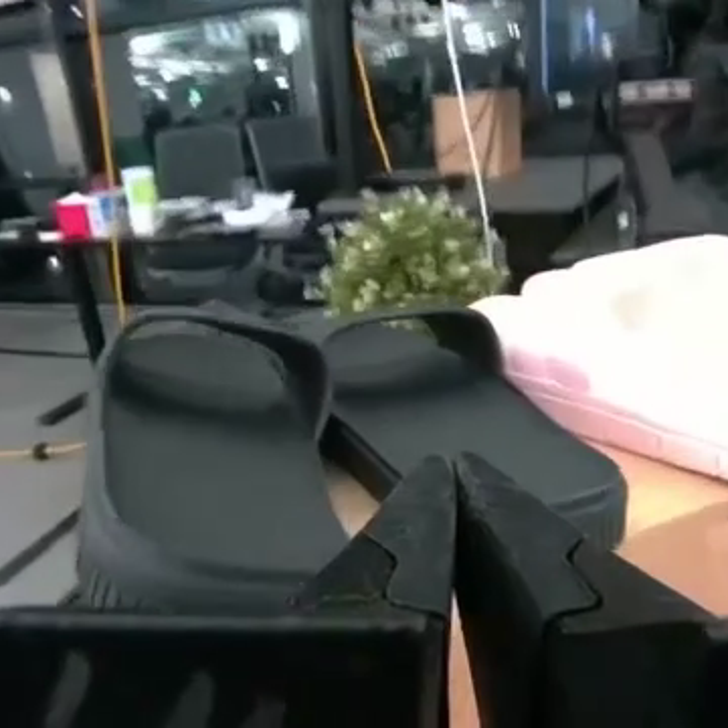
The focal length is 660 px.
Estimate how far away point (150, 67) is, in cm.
363.0
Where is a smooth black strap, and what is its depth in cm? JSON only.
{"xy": [306, 377], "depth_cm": 29.1}
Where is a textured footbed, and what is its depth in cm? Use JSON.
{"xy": [215, 478], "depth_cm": 20.9}
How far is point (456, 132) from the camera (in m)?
1.286
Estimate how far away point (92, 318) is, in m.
3.056
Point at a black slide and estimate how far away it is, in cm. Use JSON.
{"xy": [211, 528], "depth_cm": 17.3}
